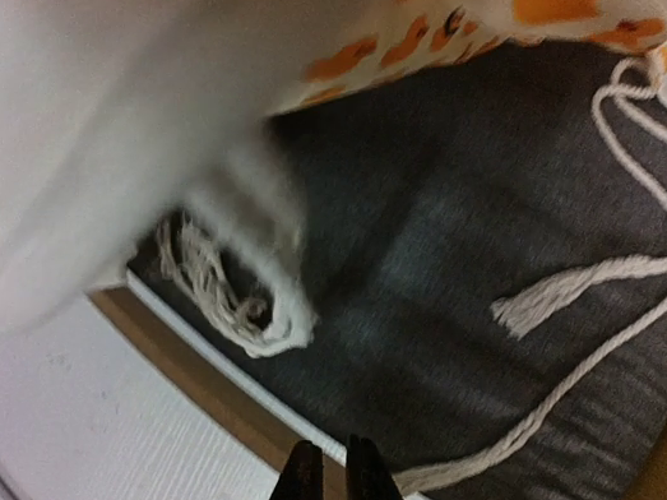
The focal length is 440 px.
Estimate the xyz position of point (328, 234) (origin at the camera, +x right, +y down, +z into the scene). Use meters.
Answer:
(-0.003, -0.008, 0.230)

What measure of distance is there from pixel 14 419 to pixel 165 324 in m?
0.228

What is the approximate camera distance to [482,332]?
0.669 ft

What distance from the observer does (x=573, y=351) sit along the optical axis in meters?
0.191

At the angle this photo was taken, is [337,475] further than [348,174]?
No

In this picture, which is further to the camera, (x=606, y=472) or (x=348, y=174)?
(x=348, y=174)

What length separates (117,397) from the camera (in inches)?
11.41

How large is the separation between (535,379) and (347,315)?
0.098 meters

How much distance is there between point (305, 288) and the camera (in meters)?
0.224

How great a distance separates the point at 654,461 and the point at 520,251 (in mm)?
129

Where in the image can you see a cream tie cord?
(647, 269)

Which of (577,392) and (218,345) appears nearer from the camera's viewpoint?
(577,392)

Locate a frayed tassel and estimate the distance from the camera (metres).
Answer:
(219, 294), 0.229 metres

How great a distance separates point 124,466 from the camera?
0.274 metres

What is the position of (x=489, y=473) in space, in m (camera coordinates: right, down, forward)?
(0.072, 0.105, 0.178)

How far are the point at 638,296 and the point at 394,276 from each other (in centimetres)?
13.0

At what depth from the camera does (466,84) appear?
0.790 ft

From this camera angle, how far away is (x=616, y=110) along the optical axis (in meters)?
0.219

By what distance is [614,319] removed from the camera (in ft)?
0.621
